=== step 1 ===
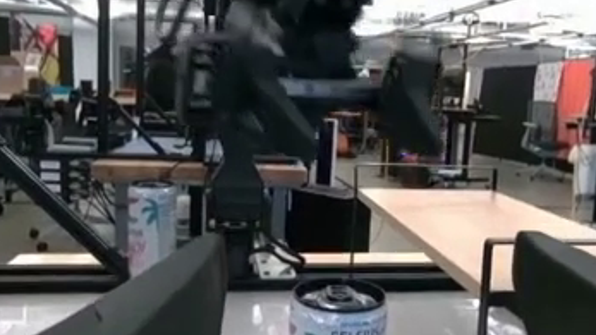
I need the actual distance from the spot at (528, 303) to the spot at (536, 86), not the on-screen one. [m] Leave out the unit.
5.04
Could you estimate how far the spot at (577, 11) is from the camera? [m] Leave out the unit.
4.63
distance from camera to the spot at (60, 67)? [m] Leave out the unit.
4.41
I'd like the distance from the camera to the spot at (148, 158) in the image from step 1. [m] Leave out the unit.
2.07
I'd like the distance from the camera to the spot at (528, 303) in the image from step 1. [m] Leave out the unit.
0.10
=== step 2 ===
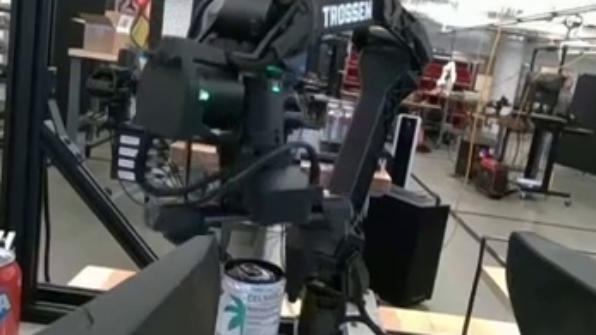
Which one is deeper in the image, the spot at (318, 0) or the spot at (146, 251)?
spot at (146, 251)
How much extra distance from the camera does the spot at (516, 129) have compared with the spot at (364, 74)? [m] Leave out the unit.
4.09
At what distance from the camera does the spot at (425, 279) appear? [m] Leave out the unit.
2.68
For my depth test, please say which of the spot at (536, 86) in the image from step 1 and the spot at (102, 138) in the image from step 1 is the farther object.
spot at (536, 86) in the image from step 1
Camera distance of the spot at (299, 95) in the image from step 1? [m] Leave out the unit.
0.34
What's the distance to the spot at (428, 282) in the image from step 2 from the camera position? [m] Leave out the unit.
2.72
